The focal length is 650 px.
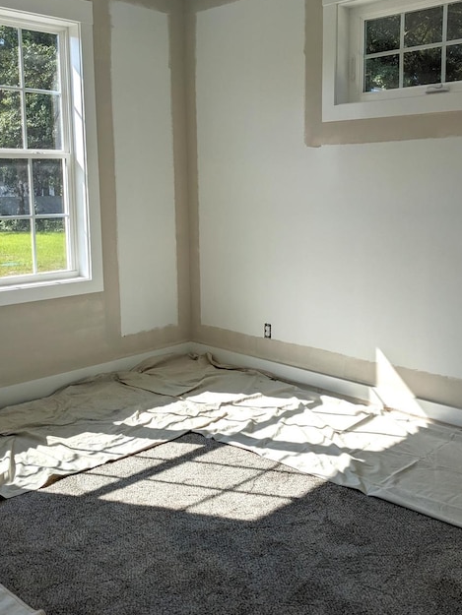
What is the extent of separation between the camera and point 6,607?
231 cm

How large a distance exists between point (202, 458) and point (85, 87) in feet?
8.50

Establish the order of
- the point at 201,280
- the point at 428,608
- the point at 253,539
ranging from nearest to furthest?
the point at 428,608 → the point at 253,539 → the point at 201,280

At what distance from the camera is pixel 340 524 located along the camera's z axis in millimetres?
2815

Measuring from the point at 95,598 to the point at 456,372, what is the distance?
91.7 inches

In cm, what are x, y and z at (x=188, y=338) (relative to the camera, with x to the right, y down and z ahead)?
(-35, 25, 533)

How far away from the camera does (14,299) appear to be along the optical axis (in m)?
4.18

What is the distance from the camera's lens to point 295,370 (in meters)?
4.59

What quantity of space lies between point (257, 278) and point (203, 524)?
2261 mm

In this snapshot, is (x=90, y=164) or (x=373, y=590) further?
(x=90, y=164)

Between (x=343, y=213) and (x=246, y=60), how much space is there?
1.37 metres

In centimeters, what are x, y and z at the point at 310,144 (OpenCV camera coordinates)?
(53, -109, 423)

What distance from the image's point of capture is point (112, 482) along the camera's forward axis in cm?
326

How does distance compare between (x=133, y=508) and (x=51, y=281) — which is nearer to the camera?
(x=133, y=508)

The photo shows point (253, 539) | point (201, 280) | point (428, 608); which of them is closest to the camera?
point (428, 608)

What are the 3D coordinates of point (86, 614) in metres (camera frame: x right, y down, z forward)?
(-0.49, 1.04, 2.29)

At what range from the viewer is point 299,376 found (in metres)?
4.55

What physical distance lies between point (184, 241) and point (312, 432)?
2107 millimetres

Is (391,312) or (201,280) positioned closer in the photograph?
(391,312)

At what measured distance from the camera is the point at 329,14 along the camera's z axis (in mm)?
3948

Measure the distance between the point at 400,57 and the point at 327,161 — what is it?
775mm

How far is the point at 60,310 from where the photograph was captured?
4.47 meters

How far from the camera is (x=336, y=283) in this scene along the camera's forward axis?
4267mm
